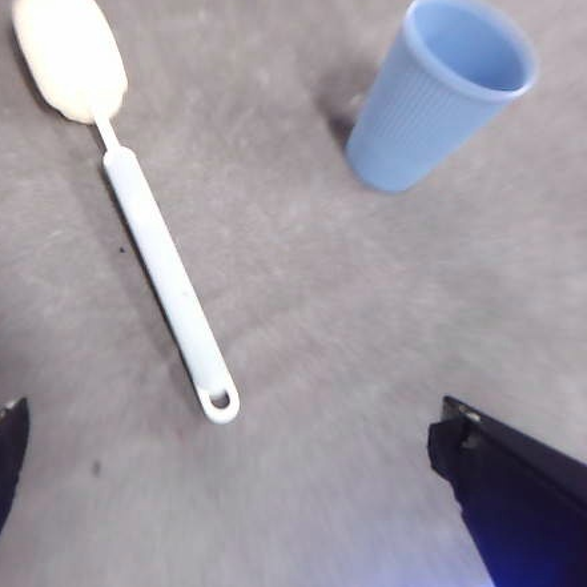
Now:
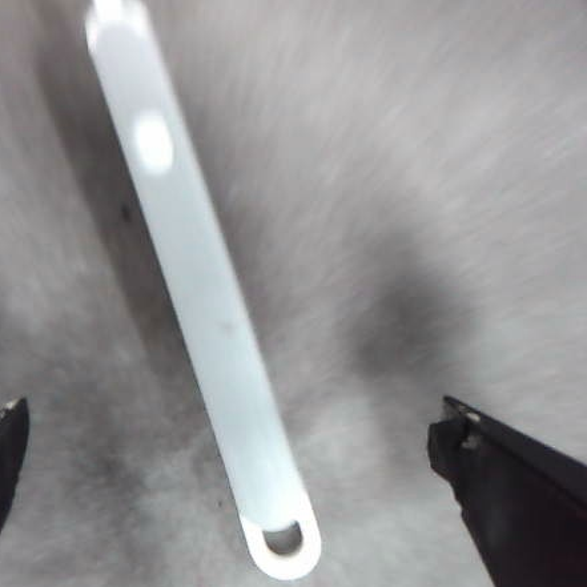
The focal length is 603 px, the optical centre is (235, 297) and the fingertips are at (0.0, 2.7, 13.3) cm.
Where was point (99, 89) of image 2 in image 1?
[107, 188]
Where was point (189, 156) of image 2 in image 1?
[160, 219]
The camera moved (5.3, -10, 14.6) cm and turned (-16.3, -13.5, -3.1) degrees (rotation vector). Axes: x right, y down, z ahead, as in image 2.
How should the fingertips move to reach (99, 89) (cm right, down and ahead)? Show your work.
In image 1: (107, 188)
Lens distortion: small
With the camera's turn undone = (107, 188) rotated by (16.3, 13.5, 3.1) degrees = (258, -4)
Disparity in x = 258 - 99 = 159 px
Pixels from centre = 258 - 235 = 23 px
Depth = (focal length * move right - pixels from centre * move ahead) / disparity = (603 * 5.3 - 23 * 14.6) / 159 = (3195.9 - 335.8) / 159 = 2860.1 / 159 = 18.0 cm
Right of the camera = (x - centre x) * depth / focal length = (99 - 235) * 18.0 / 603 = -4.1 cm
Down from the camera = (y - centre y) * depth / focal length = (89 - 297) * 18.0 / 603 = -6.2 cm
From the fingertips = (right, down, depth) - fingertips = (-4.1, -6.2, 18.0) - (0.0, 2.7, 13.3) = (-4.1, -8.9, 4.7) cm
Between the fingers? no
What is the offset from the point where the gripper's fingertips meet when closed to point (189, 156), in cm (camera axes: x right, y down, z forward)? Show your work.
In image 1: (160, 219)
Lens distortion: small
With the camera's turn undone = (160, 219) rotated by (16.3, 13.5, 3.1) degrees = (313, 32)
Disparity in x = 313 - 189 = 124 px
Pixels from centre = 313 - 235 = 78 px
Depth = (focal length * move right - pixels from centre * move ahead) / disparity = (603 * 5.3 - 78 * 14.6) / 124 = (3195.9 - 1138.8) / 124 = 2057.1 / 124 = 16.6 cm
Right of the camera = (x - centre x) * depth / focal length = (189 - 235) * 16.6 / 603 = -1.3 cm
Down from the camera = (y - centre y) * depth / focal length = (156 - 297) * 16.6 / 603 = -3.9 cm
From the fingertips = (right, down, depth) - fingertips = (-1.3, -3.9, 16.6) - (0.0, 2.7, 13.3) = (-1.3, -6.6, 3.3) cm
Between the fingers? no
